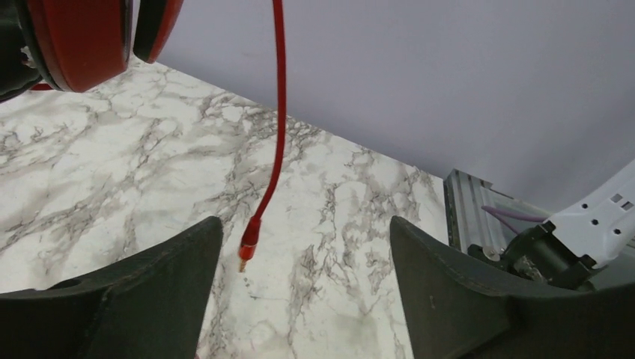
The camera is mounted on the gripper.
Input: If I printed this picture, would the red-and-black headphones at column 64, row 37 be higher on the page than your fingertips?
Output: Yes.
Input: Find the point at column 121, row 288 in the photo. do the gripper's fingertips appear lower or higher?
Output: Higher.
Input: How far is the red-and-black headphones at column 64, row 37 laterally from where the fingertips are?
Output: Left: 5.5 cm.
